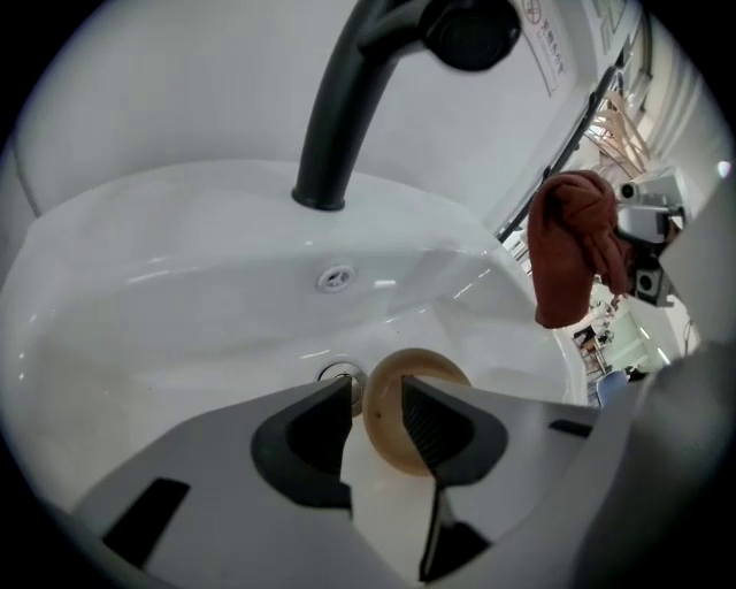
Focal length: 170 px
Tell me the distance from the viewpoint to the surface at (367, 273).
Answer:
15.4 cm
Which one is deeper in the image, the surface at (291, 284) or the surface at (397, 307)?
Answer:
the surface at (397, 307)
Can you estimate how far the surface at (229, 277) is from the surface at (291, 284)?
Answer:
4.3 cm
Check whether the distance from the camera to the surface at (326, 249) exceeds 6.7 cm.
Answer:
yep
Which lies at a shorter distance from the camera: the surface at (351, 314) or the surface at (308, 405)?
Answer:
the surface at (308, 405)
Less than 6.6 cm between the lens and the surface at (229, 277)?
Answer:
nope
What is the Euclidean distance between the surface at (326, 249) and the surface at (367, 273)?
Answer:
4.7 cm
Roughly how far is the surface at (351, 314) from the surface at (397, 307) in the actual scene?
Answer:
7.4 cm
